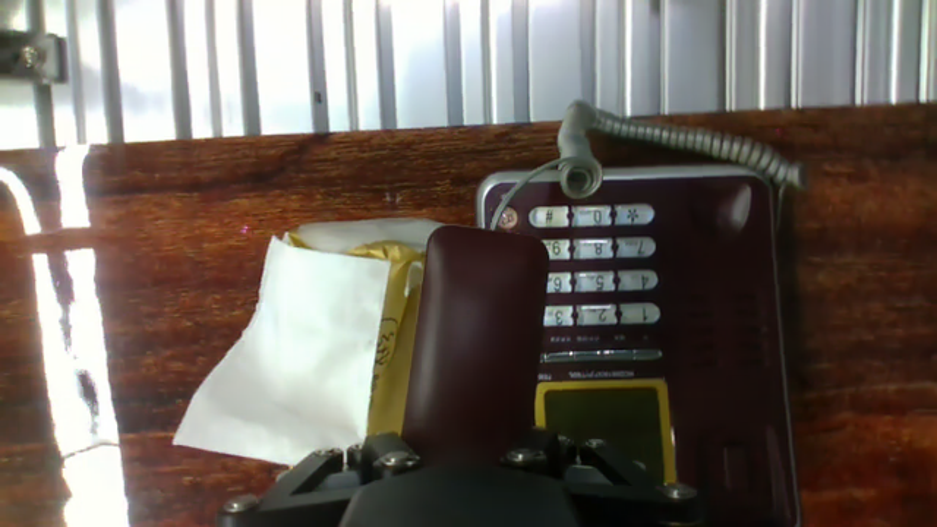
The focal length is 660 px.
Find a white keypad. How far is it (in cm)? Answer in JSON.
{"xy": [548, 217], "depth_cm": 36.6}
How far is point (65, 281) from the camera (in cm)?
39.4
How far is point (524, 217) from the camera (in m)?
0.366
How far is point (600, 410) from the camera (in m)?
0.357
